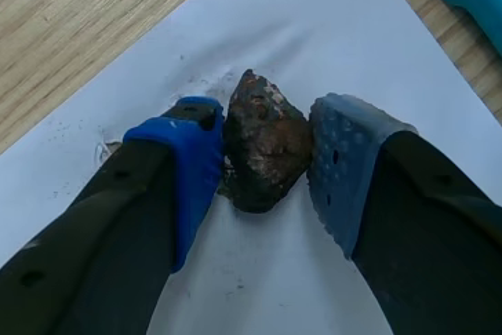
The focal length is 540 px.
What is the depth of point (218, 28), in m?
0.12
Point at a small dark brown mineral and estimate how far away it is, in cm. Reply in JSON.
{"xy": [266, 148], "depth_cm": 10.4}
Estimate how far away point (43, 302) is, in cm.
7.1
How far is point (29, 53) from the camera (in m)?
0.12
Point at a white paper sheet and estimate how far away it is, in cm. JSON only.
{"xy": [323, 331], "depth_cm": 12.5}
